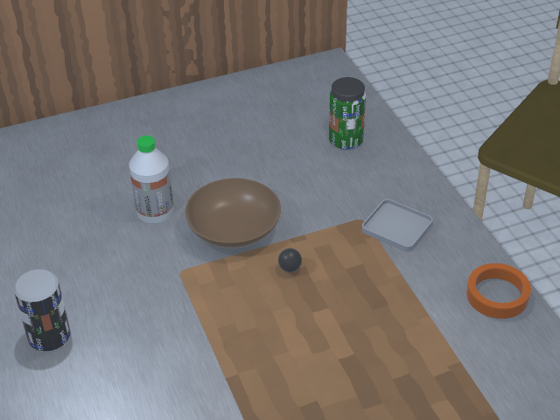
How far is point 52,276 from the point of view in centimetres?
149.1

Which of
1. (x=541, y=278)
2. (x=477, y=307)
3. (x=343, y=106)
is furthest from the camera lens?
(x=541, y=278)

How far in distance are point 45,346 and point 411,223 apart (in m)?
0.651

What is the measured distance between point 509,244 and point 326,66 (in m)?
1.078

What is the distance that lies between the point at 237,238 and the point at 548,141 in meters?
1.141

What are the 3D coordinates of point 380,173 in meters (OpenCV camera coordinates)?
(0.185, -0.067, 1.842)

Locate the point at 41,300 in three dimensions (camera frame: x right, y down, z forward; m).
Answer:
(-0.349, 0.133, 1.463)

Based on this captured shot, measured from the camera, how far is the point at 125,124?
1964 mm

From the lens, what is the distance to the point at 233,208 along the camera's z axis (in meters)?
1.770

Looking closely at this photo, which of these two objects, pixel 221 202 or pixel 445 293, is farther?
pixel 221 202

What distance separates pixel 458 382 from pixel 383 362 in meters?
0.114

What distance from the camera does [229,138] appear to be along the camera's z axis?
1926 mm

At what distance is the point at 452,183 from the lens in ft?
10.257

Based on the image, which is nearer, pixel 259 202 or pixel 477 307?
pixel 477 307

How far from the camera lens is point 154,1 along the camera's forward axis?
191.2cm

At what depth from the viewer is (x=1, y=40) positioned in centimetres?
184.4

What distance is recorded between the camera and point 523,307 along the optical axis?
62.21 inches

